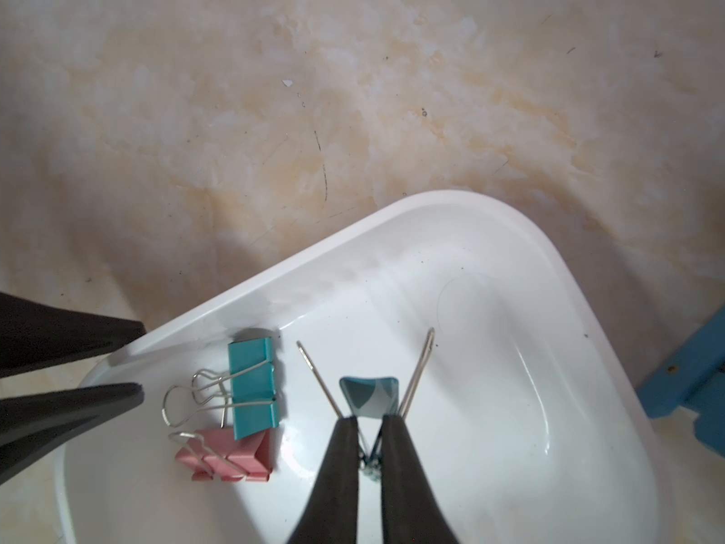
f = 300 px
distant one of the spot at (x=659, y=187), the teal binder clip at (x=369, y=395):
spot at (x=659, y=187)
